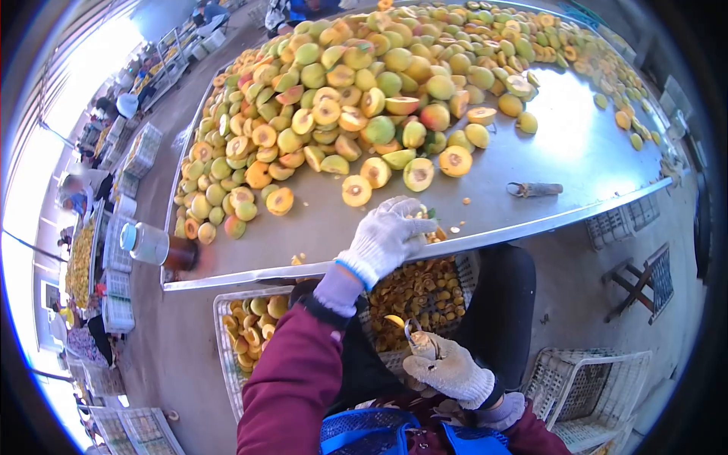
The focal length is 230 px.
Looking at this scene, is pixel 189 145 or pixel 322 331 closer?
pixel 322 331

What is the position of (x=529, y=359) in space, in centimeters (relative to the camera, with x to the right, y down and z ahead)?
(62.4, 48.6, 56.0)

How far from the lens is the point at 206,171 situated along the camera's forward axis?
1.945 feet

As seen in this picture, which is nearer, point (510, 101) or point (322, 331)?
point (322, 331)

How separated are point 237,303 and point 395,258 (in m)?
0.606

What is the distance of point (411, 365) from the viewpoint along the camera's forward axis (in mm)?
240

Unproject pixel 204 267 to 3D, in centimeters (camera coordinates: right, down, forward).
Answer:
(-45.0, 12.4, 57.2)

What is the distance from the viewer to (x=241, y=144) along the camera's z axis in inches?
20.28

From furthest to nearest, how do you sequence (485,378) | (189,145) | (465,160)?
1. (189,145)
2. (465,160)
3. (485,378)

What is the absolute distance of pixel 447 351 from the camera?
0.801ft

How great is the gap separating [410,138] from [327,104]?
0.601 feet

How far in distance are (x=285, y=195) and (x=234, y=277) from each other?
21.2 cm

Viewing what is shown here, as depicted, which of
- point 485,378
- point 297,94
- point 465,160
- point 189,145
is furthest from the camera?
point 189,145

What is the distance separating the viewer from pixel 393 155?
1.415 feet

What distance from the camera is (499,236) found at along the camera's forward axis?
1.096 ft

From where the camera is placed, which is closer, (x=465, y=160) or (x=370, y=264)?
(x=370, y=264)

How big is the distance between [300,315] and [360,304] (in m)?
0.118

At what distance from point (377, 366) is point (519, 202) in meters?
0.444

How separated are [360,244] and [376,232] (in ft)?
0.092

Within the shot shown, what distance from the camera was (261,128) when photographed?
48.0 cm

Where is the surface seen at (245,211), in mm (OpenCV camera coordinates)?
(-271, -33, 520)

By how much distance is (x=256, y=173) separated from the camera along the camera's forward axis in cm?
50.3

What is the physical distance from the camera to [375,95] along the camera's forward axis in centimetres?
42.0
